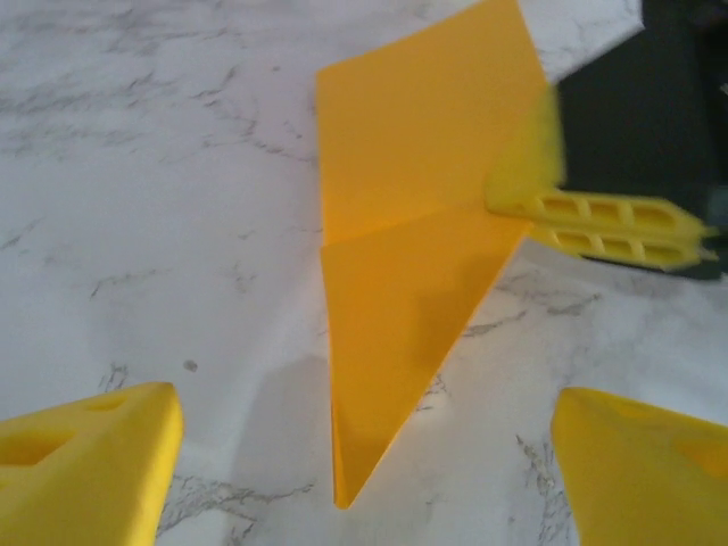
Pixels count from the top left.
Prompt: Estimate the distance between the camera and pixel (x=617, y=340). Reply in plain English.
Response: Roughly 194 mm from the viewpoint.

Prompt: distance pixel (x=205, y=156) and pixel (x=330, y=258)
Reply in plain English.
Response: Roughly 79 mm in a straight line.

Prompt: How long would a straight line from pixel (x=432, y=196) to pixel (x=18, y=403) be? Reply in plain English.
Response: Around 161 mm.

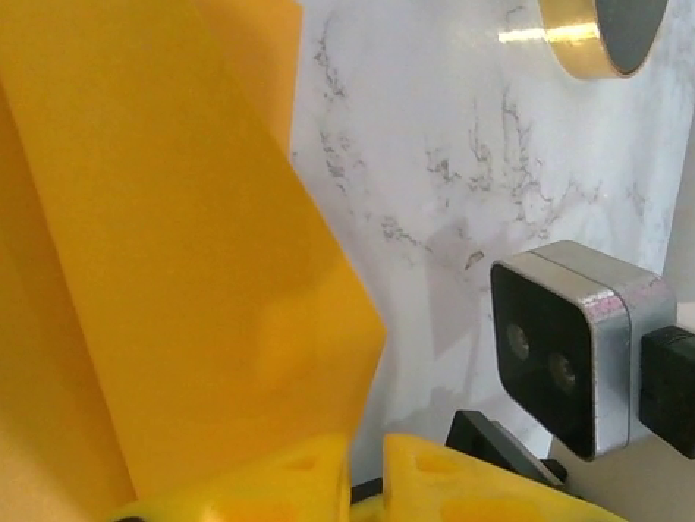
Prompt: Estimate the distance between the camera and pixel (x=345, y=150). Reply in plain English.
Response: Roughly 146 mm from the viewpoint.

Prompt: distance pixel (x=140, y=464) and pixel (x=134, y=242)
Reply in plain English.
Response: Roughly 42 mm in a straight line.

Prompt: How long would a straight line from pixel (x=94, y=132) to pixel (x=509, y=458) be? Reply in plain English.
Response: Around 134 mm.

